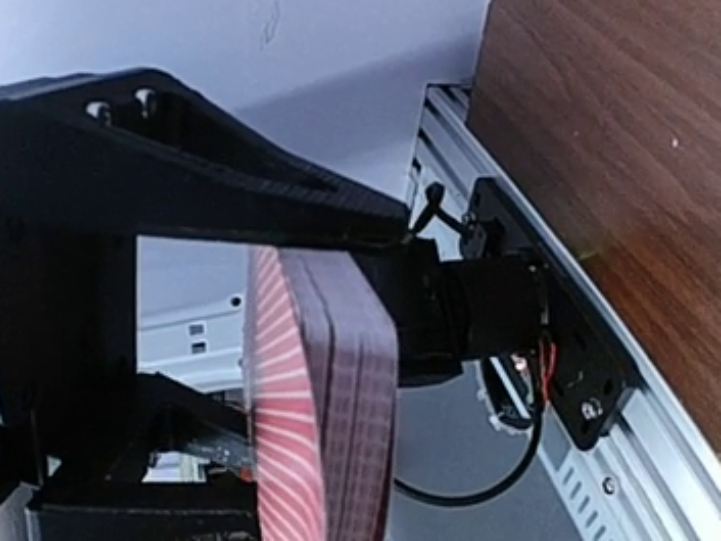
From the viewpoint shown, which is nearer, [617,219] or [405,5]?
[617,219]

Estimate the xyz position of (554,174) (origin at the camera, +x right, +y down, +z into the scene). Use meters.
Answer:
(0.121, -0.059, 0.416)

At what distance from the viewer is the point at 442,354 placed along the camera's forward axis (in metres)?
0.369

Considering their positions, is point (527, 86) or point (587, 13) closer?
point (587, 13)

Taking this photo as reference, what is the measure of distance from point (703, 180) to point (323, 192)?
237 millimetres

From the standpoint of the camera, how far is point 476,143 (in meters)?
0.508

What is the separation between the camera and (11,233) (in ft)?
0.402

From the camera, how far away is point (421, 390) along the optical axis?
645mm

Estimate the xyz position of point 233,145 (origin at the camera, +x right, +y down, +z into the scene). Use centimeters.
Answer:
(-2.8, -2.8, 15.0)

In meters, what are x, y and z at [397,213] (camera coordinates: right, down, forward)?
(0.007, -0.011, 0.131)

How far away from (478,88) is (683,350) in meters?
0.255

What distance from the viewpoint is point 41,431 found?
15.4cm

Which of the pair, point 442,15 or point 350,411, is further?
point 442,15

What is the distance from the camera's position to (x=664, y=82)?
312 mm

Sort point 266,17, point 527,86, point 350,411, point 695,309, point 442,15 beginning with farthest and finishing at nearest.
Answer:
point 442,15
point 266,17
point 527,86
point 695,309
point 350,411

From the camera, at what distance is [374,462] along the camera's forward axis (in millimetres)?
99

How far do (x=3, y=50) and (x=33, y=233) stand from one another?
40.4 centimetres

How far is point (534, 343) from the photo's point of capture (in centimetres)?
41.9

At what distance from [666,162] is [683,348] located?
0.091 meters

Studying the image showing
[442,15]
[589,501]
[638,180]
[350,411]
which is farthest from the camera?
[442,15]

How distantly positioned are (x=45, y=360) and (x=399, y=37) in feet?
1.478

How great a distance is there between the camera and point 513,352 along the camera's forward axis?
422 mm

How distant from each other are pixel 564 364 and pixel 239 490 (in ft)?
0.951
